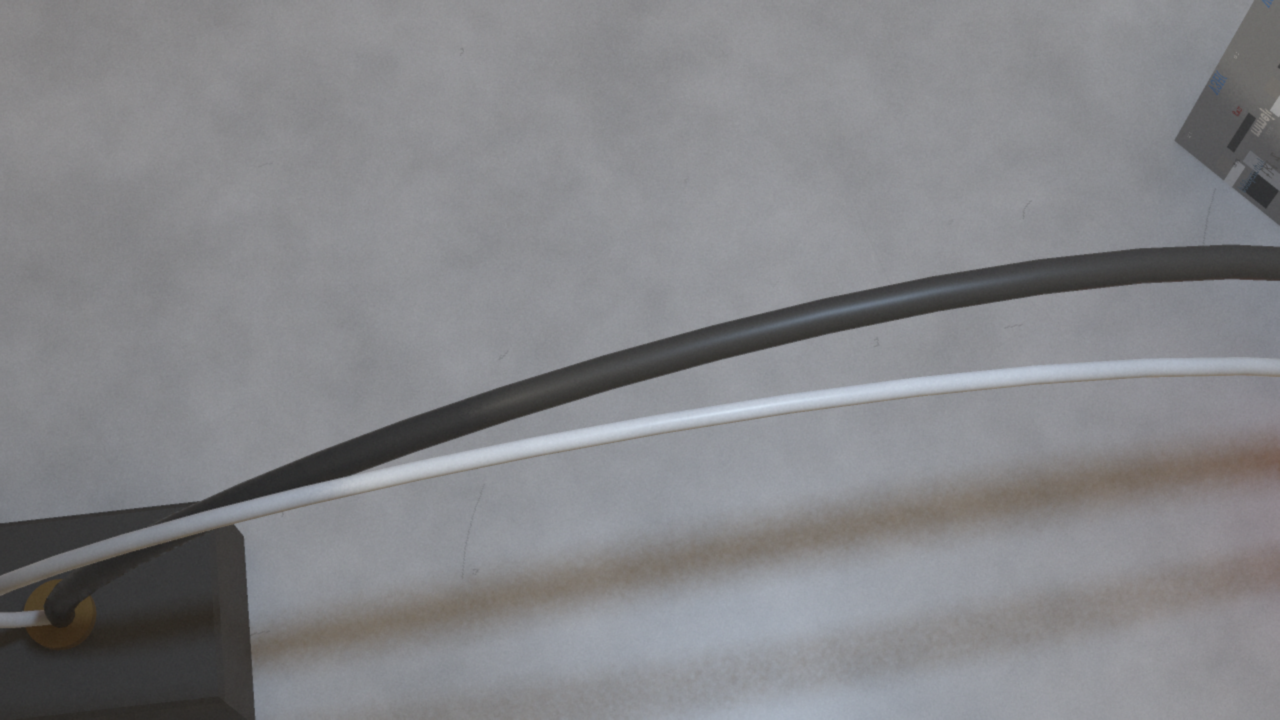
* **point (395, 453) depth from viewpoint:** 60.4 cm
* **sensor-to-point (630, 380) distance:** 58.6 cm
* **point (179, 601) depth from viewpoint:** 75.7 cm
* **point (479, 376) camera depth:** 84.5 cm
* **distance from point (179, 601) to point (395, 453):** 18.6 cm
* **point (1004, 147) distance from viewpoint:** 87.0 cm
